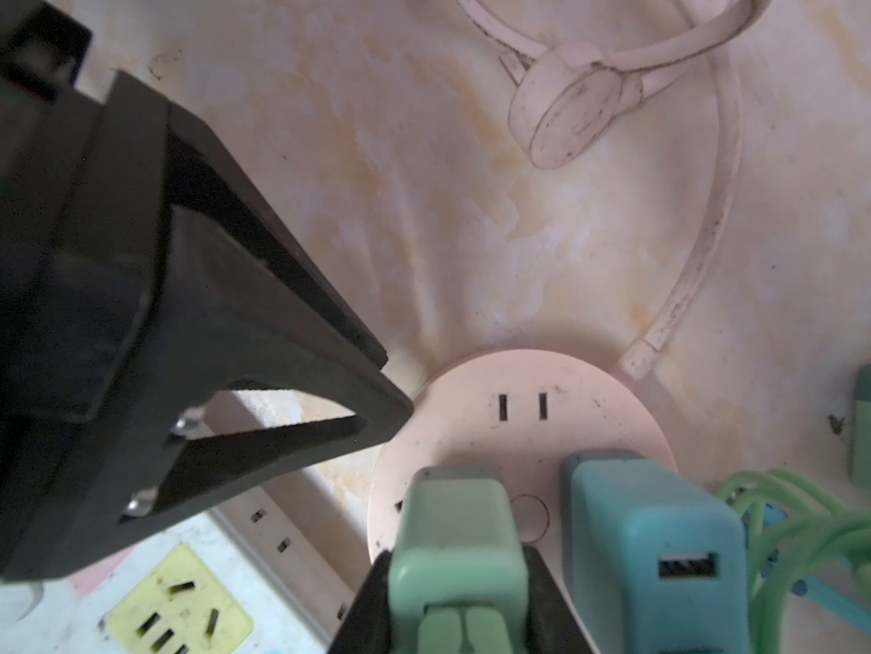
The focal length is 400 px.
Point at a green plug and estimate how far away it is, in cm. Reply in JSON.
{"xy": [460, 528], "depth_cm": 8.0}
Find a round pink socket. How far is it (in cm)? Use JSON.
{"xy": [520, 404], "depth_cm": 12.7}
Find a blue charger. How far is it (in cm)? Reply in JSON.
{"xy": [645, 546], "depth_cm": 8.1}
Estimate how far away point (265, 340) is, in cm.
6.4
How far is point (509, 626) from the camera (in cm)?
7.1
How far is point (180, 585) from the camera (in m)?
0.123
